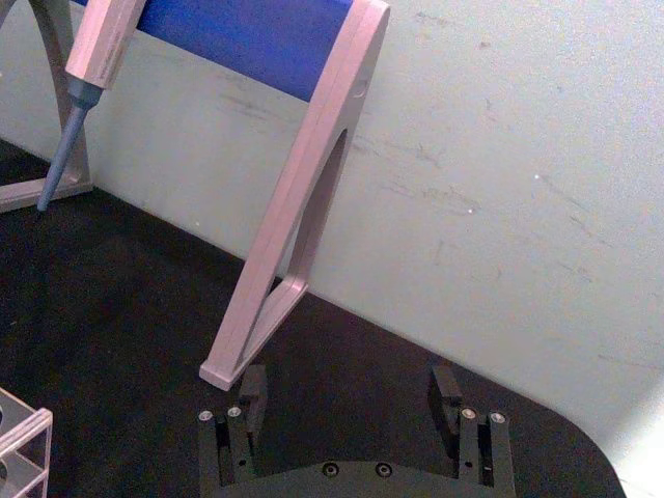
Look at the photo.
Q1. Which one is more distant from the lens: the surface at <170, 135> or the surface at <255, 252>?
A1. The surface at <170, 135> lies farther out.

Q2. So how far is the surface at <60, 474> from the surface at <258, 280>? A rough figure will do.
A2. It comes to 15 centimetres.

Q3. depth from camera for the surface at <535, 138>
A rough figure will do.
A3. Approximately 35 centimetres.

